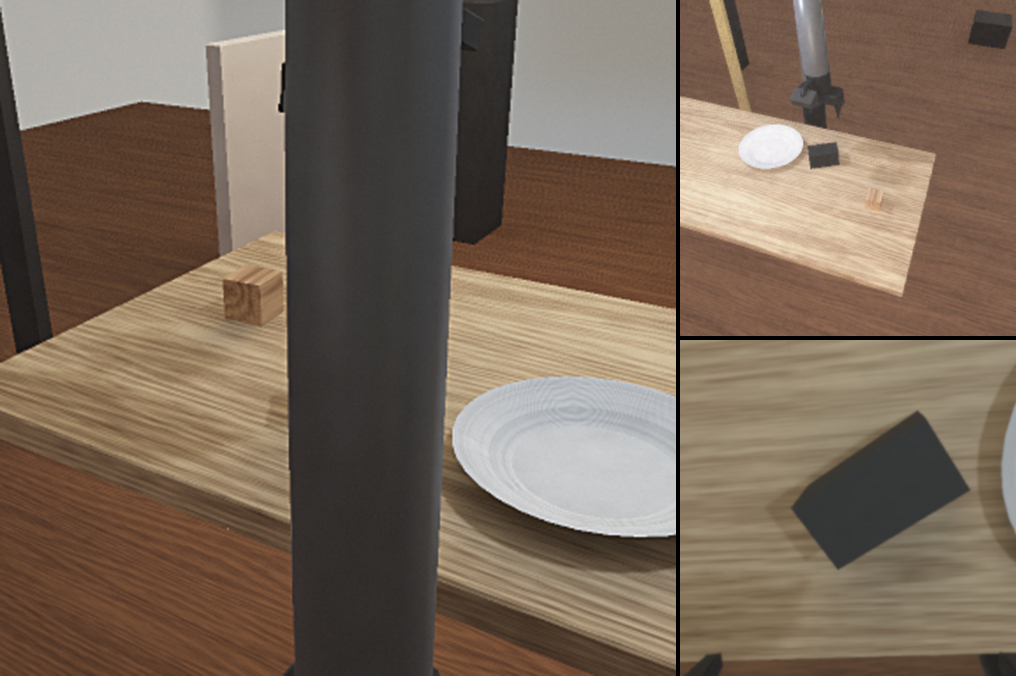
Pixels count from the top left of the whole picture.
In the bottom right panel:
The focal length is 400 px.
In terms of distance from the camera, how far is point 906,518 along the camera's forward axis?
0.768 ft

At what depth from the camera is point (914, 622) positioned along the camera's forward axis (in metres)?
0.32

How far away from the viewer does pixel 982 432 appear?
0.27 meters

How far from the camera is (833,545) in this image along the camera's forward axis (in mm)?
243

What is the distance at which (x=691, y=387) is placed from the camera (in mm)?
282

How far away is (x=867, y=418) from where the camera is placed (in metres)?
0.28

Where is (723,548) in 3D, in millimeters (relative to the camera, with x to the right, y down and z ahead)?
(-98, 32, 317)

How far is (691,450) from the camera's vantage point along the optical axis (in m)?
0.30

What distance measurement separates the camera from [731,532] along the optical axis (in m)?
0.31

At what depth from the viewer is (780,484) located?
29.7cm
